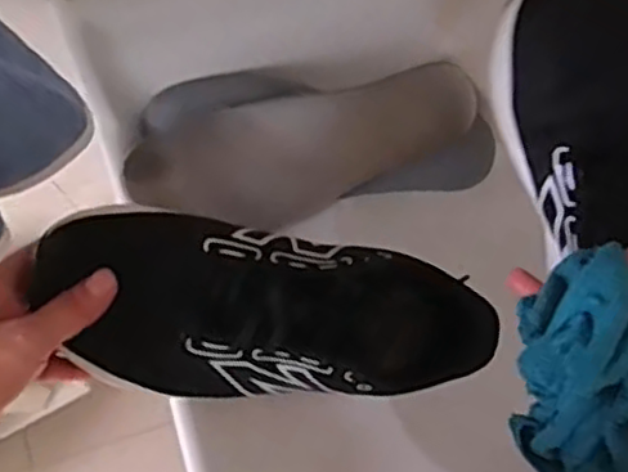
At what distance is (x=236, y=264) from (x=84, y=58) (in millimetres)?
230

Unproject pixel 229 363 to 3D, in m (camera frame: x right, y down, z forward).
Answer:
(-0.047, 0.071, 0.478)

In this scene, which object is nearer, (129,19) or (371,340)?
(371,340)

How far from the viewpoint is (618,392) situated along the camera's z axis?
36.0cm

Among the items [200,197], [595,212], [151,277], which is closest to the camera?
[595,212]

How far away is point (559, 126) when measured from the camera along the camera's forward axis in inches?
16.89

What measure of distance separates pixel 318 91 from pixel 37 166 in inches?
12.23

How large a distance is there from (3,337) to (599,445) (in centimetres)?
28.5

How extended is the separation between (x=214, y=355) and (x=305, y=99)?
8.83 inches

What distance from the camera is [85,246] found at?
457 mm

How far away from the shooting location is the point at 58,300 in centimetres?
45.0

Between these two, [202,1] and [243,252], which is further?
[202,1]

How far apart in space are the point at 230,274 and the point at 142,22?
0.788 feet

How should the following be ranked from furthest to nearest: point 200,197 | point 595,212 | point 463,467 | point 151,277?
1. point 200,197
2. point 463,467
3. point 151,277
4. point 595,212

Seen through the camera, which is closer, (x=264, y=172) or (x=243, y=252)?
(x=243, y=252)

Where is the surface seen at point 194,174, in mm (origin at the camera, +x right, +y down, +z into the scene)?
(-83, -43, 607)

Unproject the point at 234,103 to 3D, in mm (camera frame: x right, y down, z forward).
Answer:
(-56, -94, 615)

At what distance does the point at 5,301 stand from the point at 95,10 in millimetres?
256

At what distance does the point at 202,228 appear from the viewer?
469 mm

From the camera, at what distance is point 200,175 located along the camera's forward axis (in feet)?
1.994

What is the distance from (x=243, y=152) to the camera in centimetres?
61.4

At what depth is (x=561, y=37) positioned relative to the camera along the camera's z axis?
0.420 m

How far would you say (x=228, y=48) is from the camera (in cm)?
63.1
